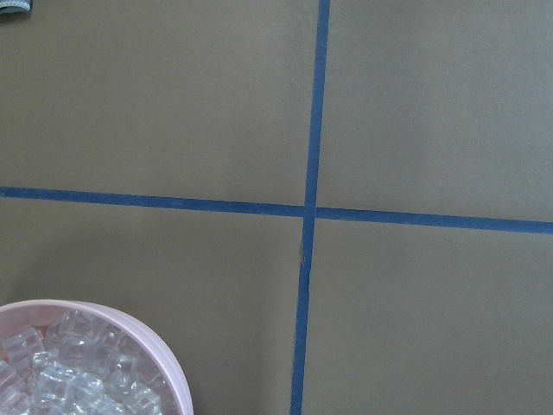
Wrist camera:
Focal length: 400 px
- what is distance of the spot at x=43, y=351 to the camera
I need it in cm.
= 31.9
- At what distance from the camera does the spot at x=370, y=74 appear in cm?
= 36.1
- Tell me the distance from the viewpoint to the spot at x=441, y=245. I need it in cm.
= 34.8
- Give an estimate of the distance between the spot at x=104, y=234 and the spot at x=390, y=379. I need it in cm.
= 28.6
